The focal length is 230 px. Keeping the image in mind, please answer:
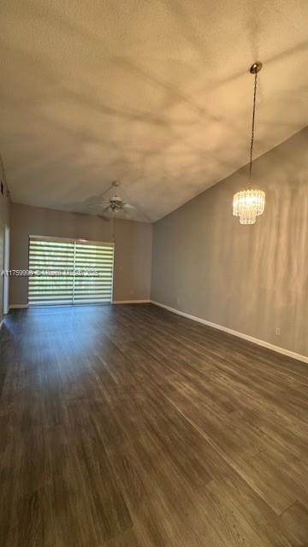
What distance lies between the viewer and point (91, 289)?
7293mm

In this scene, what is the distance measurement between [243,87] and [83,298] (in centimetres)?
625

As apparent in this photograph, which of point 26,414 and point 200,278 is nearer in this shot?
point 26,414

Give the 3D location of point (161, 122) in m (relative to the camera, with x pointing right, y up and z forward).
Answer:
(0.11, 2.25, 3.44)

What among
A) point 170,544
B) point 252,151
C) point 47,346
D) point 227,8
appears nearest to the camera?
point 170,544

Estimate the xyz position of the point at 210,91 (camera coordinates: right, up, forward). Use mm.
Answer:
(726, 2320, 2943)

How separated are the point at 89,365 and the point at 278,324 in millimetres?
3112

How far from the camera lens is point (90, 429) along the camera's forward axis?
191cm

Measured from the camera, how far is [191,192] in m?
5.82

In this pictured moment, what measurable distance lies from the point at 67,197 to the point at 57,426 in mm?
5230

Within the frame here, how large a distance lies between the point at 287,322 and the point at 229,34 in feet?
12.4

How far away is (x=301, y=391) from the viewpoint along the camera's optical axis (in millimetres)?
2643

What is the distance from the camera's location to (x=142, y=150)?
4125 mm

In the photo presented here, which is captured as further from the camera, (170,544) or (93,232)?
(93,232)

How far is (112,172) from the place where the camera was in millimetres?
4730

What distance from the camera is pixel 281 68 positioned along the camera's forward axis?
2674mm

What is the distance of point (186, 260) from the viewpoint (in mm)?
6281

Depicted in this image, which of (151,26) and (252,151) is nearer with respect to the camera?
(151,26)

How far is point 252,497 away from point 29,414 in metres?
1.83

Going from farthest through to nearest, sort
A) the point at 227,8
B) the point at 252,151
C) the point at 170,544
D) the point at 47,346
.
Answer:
the point at 252,151 > the point at 47,346 > the point at 227,8 > the point at 170,544

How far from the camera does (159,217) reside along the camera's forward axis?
7453 millimetres

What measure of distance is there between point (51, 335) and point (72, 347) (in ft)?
2.52

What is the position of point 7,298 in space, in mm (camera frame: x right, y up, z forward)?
(-3595, -618, 5652)
